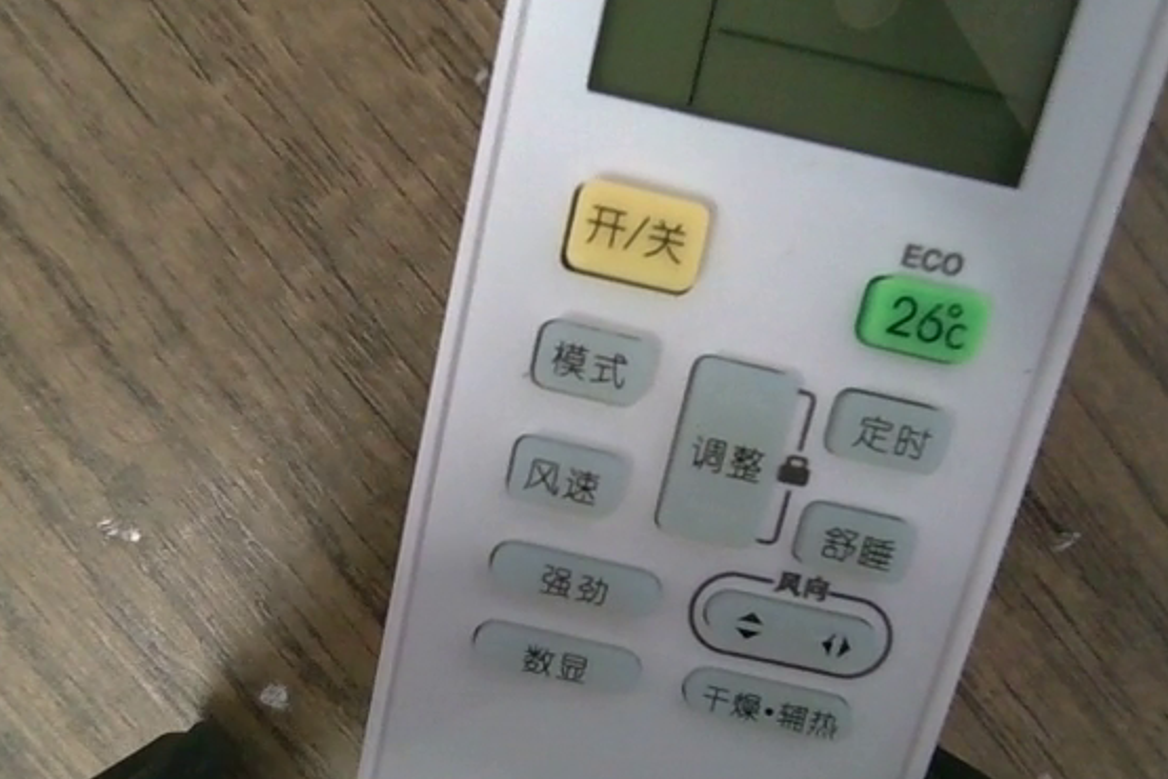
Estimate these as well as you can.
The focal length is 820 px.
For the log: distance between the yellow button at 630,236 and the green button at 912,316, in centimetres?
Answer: 2.5 cm.
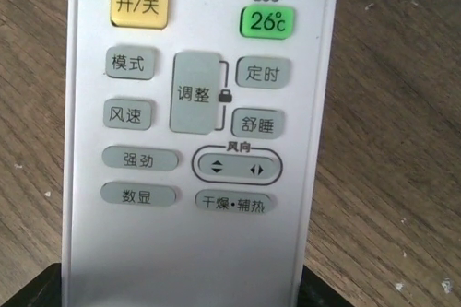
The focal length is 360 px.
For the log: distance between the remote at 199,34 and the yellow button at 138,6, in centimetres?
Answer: 1.4 cm.
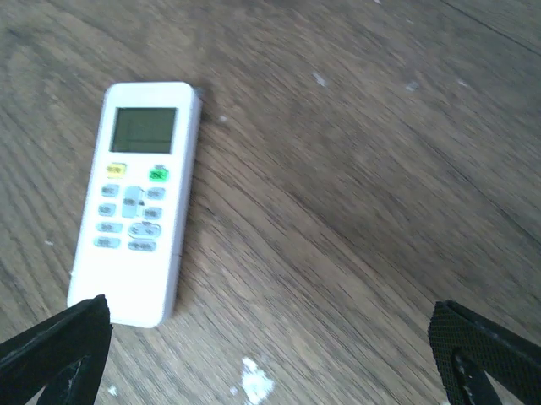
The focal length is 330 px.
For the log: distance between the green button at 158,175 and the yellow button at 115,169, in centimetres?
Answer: 2.6 cm.
